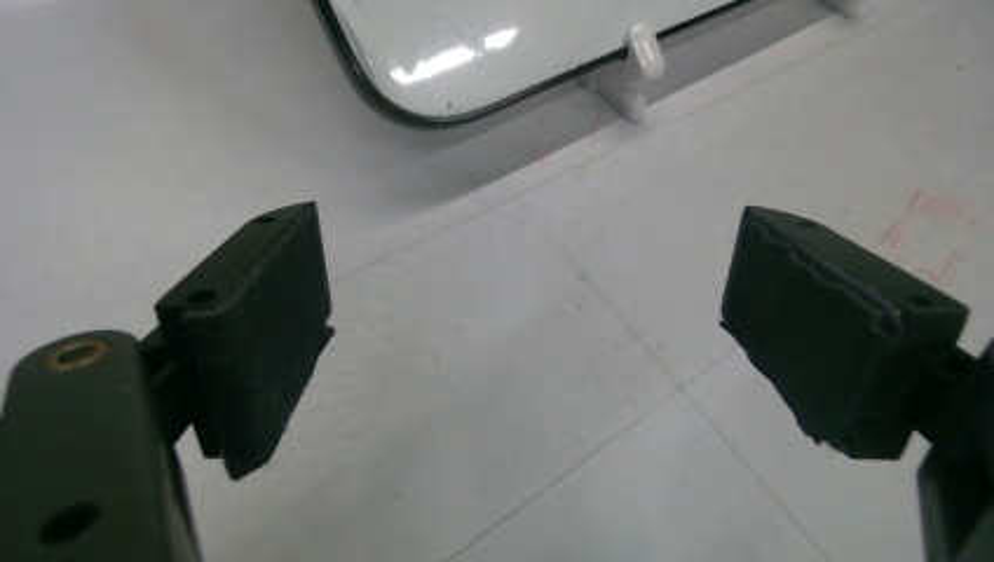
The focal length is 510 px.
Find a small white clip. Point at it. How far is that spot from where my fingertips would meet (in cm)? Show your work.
Where the fingertips would meet: pixel (519, 259), depth: about 10.8 cm
Small white clip: pixel (615, 80), depth: about 22.2 cm
Forward = object depth - fingertip depth = 22.2 - 10.8 = 11.4 cm
Right of the fingertips: about 4.7 cm
Down from the fingertips: about -8.3 cm
Total distance = sqrt(forward^2 + right^2 + down^2) = sqrt(11.4^2 + 4.7^2 + (-8.3)^2) = 14.9 cm
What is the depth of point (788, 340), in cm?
8.5
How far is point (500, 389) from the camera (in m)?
0.158
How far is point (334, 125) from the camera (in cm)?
21.5
